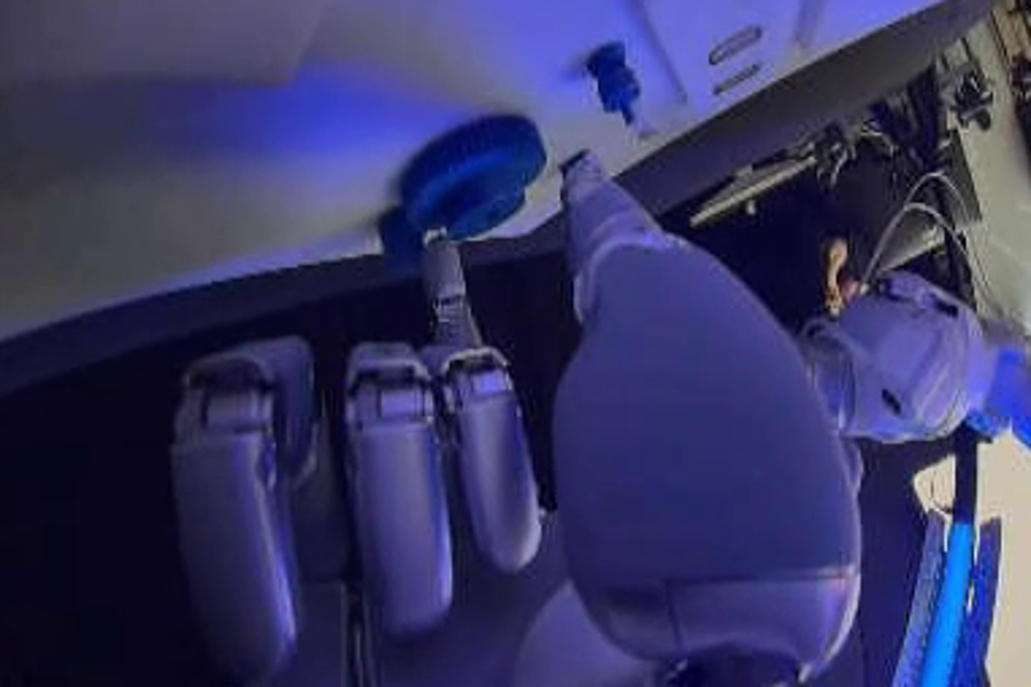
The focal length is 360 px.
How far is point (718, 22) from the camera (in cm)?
9.9
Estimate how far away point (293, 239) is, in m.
0.12
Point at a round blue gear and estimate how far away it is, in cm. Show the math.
Position in the image: (469, 179)
Opposite edges: (406, 212), (541, 144)
Size in the image = sqrt((541 - 406)^2 + (212 - 144)^2) = 151 px
True size ≈ 5.6 cm
Depth = focal length * true size / size in the image = 360 * 5.6 / 151 = 13.4 cm
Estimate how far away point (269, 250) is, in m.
0.12
